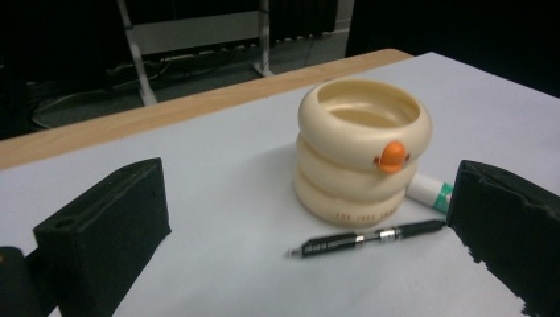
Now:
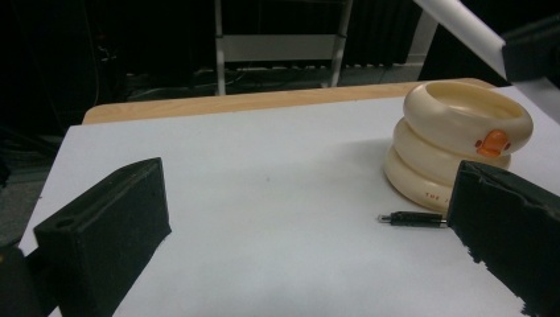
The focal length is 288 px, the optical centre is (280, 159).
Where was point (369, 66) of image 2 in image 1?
[299, 38]
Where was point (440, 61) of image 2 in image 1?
[362, 28]
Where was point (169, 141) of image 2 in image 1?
[31, 199]
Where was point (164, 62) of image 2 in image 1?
[69, 65]
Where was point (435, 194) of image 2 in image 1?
[346, 214]
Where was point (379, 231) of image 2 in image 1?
[291, 270]
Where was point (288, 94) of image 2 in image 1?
[194, 99]
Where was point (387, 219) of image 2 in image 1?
[297, 253]
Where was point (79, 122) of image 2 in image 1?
out of view
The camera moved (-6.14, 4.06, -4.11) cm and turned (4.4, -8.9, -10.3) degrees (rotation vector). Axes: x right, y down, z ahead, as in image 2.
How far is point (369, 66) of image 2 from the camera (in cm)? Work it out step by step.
In image 1: (299, 38)
Lens distortion: small
Corrected for the turn = (299, 38) rotated by (-4.4, 8.9, 10.3) degrees = (363, 70)
Shift in x = 363 - 369 = -6 px, too small to triangulate
Depth by eye ≈ 242.4 cm
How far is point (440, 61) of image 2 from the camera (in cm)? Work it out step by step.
In image 1: (362, 28)
Lens distortion: small
Corrected for the turn = (362, 28) rotated by (-4.4, 8.9, 10.3) degrees = (431, 68)
Shift in x = 431 - 440 = -9 px, too small to triangulate
Depth by eye ≈ 138.4 cm
